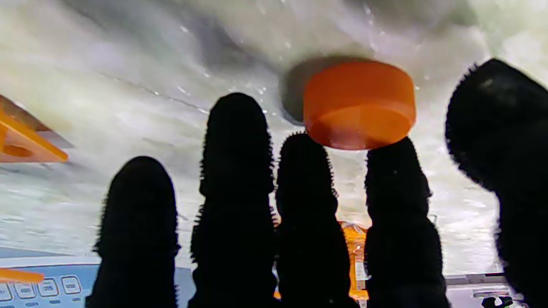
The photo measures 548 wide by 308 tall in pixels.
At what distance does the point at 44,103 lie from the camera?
134mm

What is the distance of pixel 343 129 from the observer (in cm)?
11.3

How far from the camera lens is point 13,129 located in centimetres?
13.5

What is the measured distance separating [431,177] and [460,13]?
124 mm

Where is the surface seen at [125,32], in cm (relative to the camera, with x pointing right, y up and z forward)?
(-3.6, 2.9, 10.0)

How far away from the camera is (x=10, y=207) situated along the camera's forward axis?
26.7 centimetres

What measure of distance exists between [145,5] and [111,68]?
0.03 m

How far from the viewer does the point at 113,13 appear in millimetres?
94

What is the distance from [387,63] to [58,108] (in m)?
0.11

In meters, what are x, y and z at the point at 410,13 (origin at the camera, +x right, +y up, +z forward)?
(0.032, 0.032, 0.089)

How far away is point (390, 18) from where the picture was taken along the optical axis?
9.1 centimetres

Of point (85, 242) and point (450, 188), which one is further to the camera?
point (85, 242)

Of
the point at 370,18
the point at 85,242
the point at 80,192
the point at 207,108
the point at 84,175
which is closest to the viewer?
the point at 370,18

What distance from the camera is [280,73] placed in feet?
0.38

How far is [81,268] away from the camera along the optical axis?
2.184 feet

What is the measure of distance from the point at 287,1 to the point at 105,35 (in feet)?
0.15

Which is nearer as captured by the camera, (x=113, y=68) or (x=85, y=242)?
(x=113, y=68)

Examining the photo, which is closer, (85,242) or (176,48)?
(176,48)

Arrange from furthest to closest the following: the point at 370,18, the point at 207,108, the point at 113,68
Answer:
the point at 207,108
the point at 113,68
the point at 370,18

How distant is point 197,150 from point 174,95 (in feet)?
0.15

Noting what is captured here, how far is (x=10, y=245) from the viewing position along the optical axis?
41.7 centimetres

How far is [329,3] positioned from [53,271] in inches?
26.65

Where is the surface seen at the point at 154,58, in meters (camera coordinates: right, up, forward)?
(-0.032, 0.026, 0.110)
